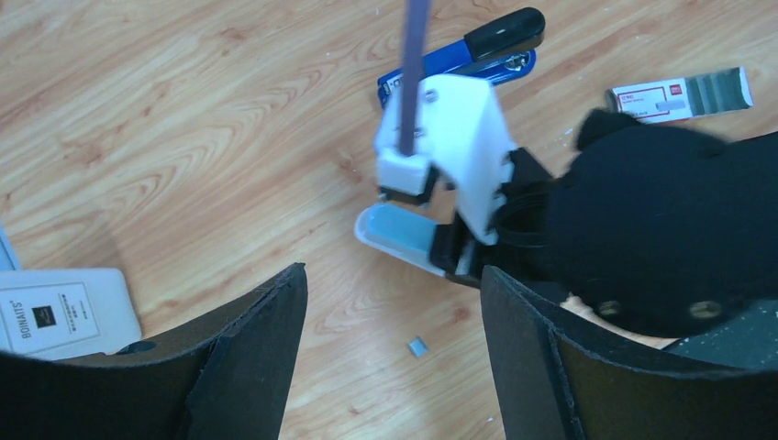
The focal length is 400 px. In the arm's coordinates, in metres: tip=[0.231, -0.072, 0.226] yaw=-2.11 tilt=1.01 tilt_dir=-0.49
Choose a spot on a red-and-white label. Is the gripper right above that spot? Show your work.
Red-and-white label: at (680, 93)
Where the gripper would land: (408, 270)
Error right in the picture ≈ 0.249 m
Error up in the picture ≈ 0.163 m
Picture right, in the arm's axes = (cos(yaw), sin(yaw)) = (cos(-2.11), sin(-2.11)) = (-0.513, -0.858)
Picture up, in the arm's axes = (-sin(yaw), cos(yaw)) = (0.858, -0.513)
Move = error right × picture right + error up × picture up = 0.249 × (-0.513, -0.858) + 0.163 × (0.858, -0.513) = (0.012, -0.297) m
Target = tip + move = (0.231, -0.072) + (0.012, -0.297) = (0.243, -0.369) m
Distance to move = √(0.012² + (-0.297)²) = 0.297 m
Lined up (within 0.02 m)? 0.297 ≥ 0.02, so no
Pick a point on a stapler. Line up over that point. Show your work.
Stapler: at (468, 53)
Where the gripper would land: (408, 270)
Error right in the picture ≈ 0.049 m
Error up in the picture ≈ 0.179 m
Picture right, in the arm's axes = (cos(yaw), sin(yaw)) = (cos(-2.11), sin(-2.11)) = (-0.513, -0.858)
Picture up, in the arm's axes = (-sin(yaw), cos(yaw)) = (0.858, -0.513)
Move = error right × picture right + error up × picture up = 0.049 × (-0.513, -0.858) + 0.179 × (0.858, -0.513) = (0.128, -0.134) m
Target = tip + move = (0.231, -0.072) + (0.128, -0.134) = (0.359, -0.206) m
Distance to move = √(0.128² + (-0.134)²) = 0.185 m
Lined up already (within 0.02 m)? 0.185 ≥ 0.02, so no
